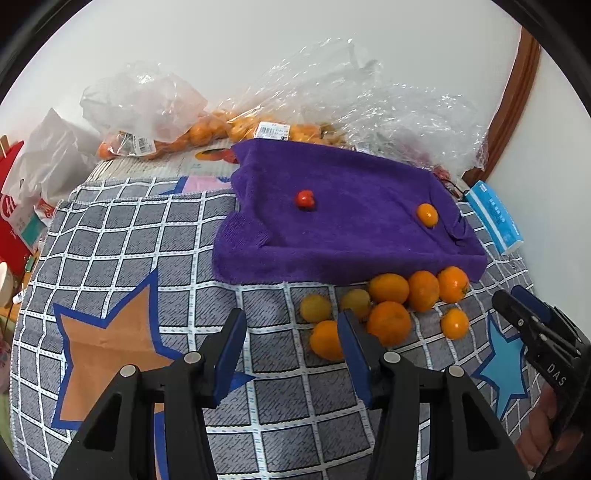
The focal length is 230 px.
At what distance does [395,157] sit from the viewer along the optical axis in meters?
0.347

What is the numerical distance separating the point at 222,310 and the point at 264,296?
1.52 inches

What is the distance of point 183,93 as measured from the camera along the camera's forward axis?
0.220 metres

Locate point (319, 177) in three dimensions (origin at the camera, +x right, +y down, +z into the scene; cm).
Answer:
(3.9, -11.2, 30.8)

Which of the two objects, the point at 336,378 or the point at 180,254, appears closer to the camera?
the point at 336,378

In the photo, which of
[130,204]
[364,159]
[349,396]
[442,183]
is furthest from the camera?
[442,183]

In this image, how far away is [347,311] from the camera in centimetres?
11.0

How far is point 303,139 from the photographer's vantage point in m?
0.331

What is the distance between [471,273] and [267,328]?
0.277m

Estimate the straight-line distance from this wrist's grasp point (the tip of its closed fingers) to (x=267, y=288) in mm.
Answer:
68

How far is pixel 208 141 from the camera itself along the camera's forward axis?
0.333 meters

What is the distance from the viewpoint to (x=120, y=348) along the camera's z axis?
0.132m

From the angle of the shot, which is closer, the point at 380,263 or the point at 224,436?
the point at 224,436

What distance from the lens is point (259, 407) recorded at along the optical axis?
130mm

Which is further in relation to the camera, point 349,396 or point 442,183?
point 442,183

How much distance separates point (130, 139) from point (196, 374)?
1.115ft

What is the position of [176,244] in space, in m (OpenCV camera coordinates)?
(-0.114, -0.012, 0.204)

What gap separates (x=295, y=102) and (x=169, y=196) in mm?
256

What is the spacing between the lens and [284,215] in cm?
24.6

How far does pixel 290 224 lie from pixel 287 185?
0.068m

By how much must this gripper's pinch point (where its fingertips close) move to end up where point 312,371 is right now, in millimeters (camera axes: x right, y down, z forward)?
(16, 52, 26)

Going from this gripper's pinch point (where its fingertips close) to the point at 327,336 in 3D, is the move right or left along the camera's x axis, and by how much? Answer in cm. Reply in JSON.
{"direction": "right", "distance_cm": 2.6}

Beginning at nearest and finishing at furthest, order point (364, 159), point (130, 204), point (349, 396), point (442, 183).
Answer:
point (349, 396)
point (130, 204)
point (364, 159)
point (442, 183)

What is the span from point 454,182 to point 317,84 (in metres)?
0.364

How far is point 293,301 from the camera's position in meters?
0.191

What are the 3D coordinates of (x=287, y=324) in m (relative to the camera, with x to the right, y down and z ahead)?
(-0.003, 0.055, 0.178)

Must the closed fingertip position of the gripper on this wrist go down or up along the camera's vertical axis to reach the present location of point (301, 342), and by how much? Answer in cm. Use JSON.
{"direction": "down", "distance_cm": 3.3}
